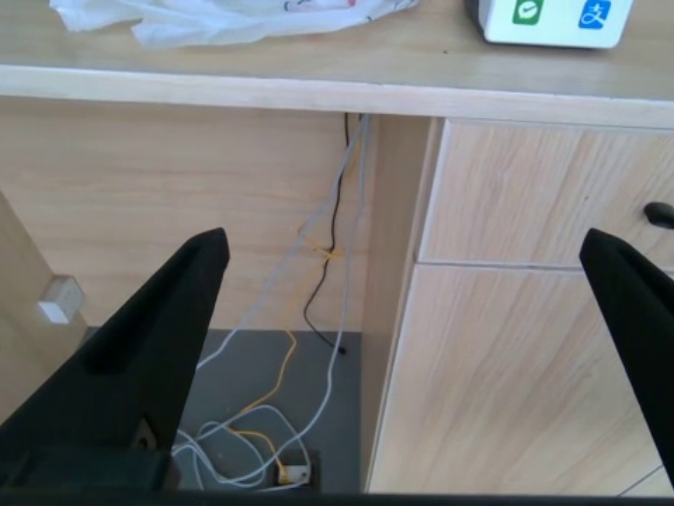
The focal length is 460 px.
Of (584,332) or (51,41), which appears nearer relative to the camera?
(51,41)

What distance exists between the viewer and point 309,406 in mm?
1107

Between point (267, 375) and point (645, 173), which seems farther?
point (267, 375)

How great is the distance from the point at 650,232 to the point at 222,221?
0.799 meters

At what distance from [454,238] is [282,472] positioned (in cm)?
85.4

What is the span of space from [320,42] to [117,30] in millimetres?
125

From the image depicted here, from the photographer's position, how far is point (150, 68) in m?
0.266

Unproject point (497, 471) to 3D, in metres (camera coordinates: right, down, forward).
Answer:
(0.249, 0.343, 0.695)

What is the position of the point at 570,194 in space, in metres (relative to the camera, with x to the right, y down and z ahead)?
(0.164, -0.040, 0.315)

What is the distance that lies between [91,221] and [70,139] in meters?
0.200

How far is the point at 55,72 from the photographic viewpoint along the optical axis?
10.60 inches

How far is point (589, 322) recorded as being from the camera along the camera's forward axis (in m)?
0.444

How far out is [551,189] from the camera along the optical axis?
1.024 feet

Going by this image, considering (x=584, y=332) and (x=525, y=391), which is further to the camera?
(x=525, y=391)

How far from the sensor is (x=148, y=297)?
0.099m

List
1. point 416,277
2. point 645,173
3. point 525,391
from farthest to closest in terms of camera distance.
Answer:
1. point 525,391
2. point 416,277
3. point 645,173

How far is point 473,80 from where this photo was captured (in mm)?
267

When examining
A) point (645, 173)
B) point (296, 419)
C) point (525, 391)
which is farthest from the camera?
point (296, 419)

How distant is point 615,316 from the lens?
0.109 m

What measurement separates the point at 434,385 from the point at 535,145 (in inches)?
12.96

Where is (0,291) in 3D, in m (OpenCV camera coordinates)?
(-0.658, 0.077, 0.948)

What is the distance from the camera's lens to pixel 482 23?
298 millimetres

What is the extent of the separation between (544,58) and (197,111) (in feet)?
2.119
